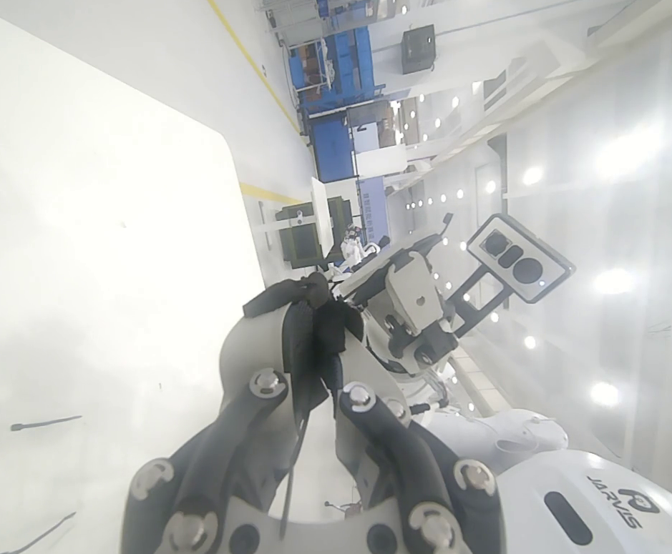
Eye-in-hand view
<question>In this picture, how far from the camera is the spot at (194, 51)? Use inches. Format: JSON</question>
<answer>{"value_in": 89}</answer>
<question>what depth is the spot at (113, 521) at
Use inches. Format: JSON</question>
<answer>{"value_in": 11}</answer>
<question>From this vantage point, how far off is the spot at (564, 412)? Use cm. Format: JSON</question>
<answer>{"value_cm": 510}</answer>
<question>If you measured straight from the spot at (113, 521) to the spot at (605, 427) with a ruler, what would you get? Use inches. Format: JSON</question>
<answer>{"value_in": 242}</answer>
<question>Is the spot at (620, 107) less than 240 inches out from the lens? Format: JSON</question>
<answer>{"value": true}</answer>
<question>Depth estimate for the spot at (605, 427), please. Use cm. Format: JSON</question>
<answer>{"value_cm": 450}</answer>
